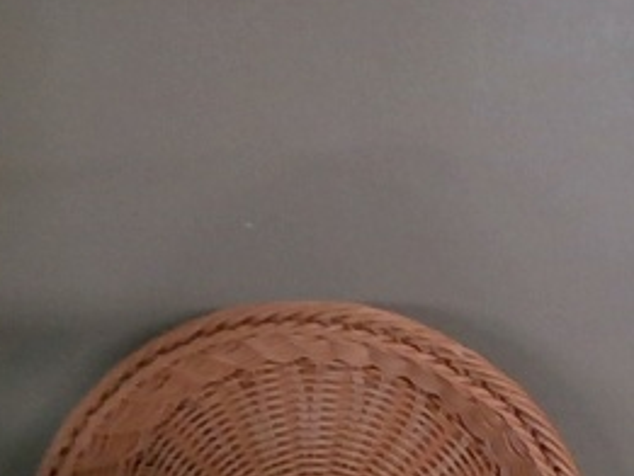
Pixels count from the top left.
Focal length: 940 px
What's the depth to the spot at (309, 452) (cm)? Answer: 49.1 centimetres
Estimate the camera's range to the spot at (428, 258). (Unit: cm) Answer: 49.3 centimetres
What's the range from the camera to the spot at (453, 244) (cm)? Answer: 49.1 centimetres
